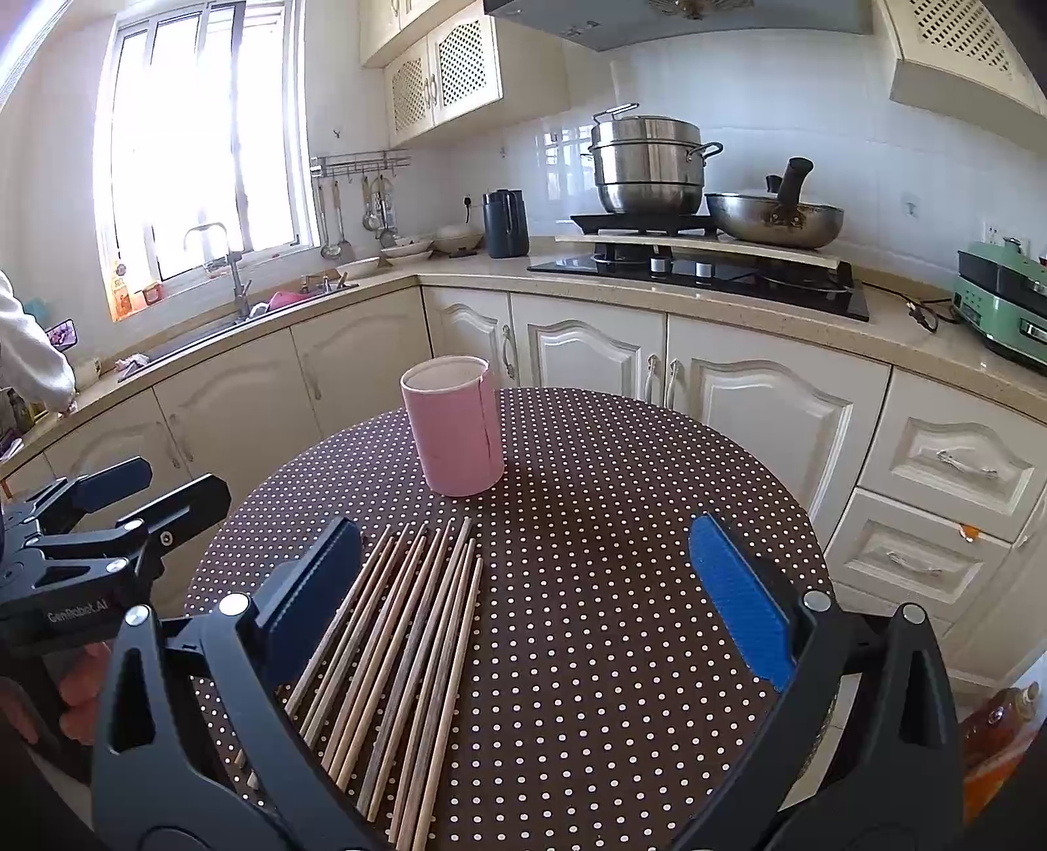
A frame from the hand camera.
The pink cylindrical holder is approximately 8.0 cm in width.
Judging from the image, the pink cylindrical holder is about 13.6 cm long.
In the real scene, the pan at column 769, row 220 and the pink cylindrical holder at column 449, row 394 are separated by 66.8 cm, point to point.
